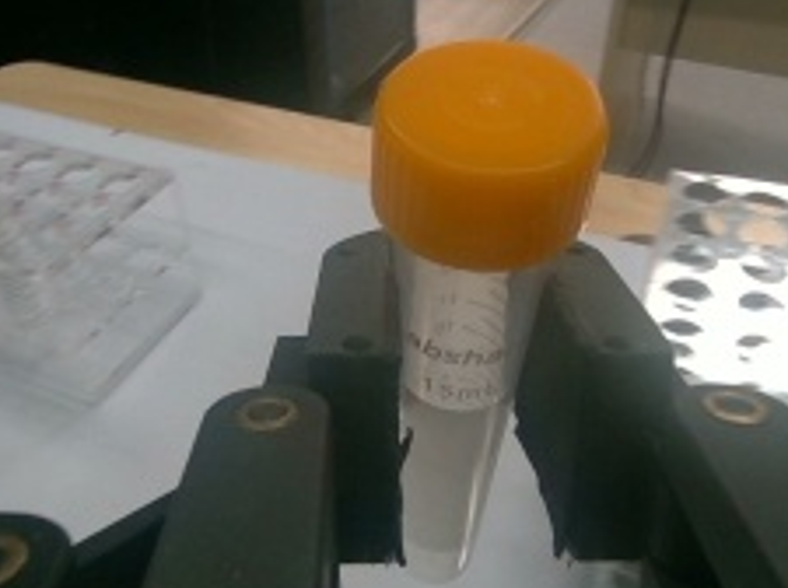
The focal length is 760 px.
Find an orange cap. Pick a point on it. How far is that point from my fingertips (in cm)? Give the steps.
Where the fingertips would meet: at (462, 348), depth: about 11.2 cm
Orange cap: at (488, 120), depth: about 5.9 cm
Forward = object depth - fingertip depth = 5.9 - 11.2 = -5.3 cm
Right of the fingertips: about -0.2 cm
Down from the fingertips: about -2.1 cm
Straight-line distance = sqrt(forward^2 + right^2 + down^2) = sqrt((-5.3)^2 + (-0.2)^2 + (-2.1)^2) = 5.7 cm
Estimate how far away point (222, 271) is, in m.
0.395
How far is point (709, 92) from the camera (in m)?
2.101
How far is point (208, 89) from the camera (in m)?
1.560
